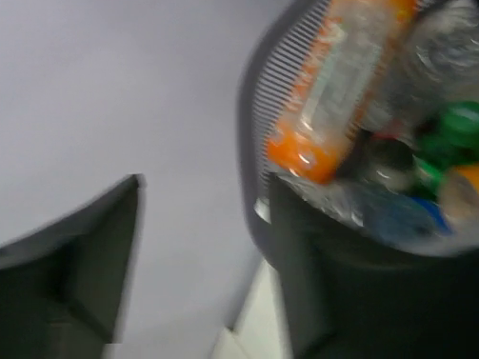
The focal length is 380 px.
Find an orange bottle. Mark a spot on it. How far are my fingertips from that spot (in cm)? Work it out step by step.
Where the fingertips would meet: pixel (202, 182), depth ≈ 14.9 cm
Orange bottle: pixel (371, 9), depth ≈ 27.3 cm
Forward = object depth - fingertip depth = 27.3 - 14.9 = 12.4 cm
Right of the fingertips ≈ 11.9 cm
Down from the fingertips ≈ -11.0 cm
Distance = √(forward² + right² + down²) = √(12.4² + 11.9² + (-11.0)²) = 20.4 cm
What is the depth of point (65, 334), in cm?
7.7
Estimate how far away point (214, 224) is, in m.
0.68
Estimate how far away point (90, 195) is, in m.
0.57
